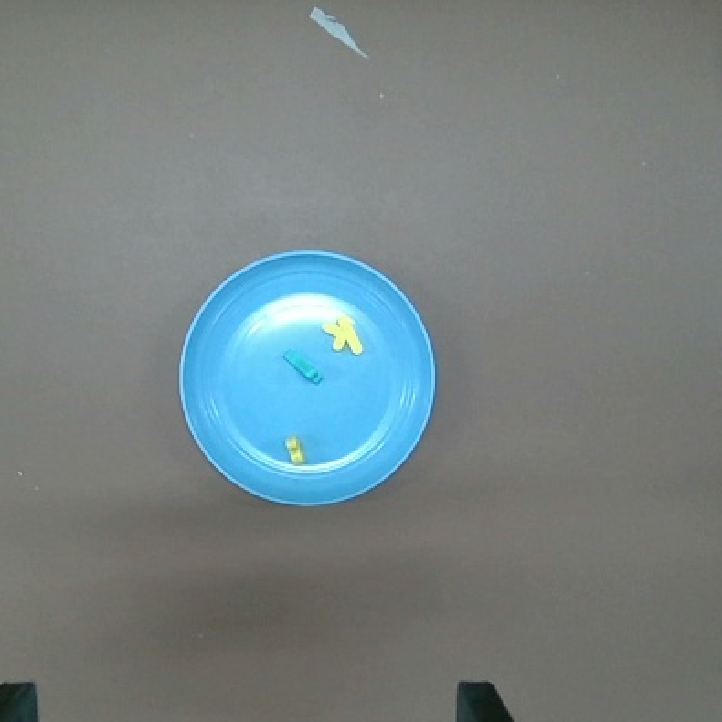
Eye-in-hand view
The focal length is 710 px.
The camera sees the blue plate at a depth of 564 mm.
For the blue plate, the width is 198 mm.
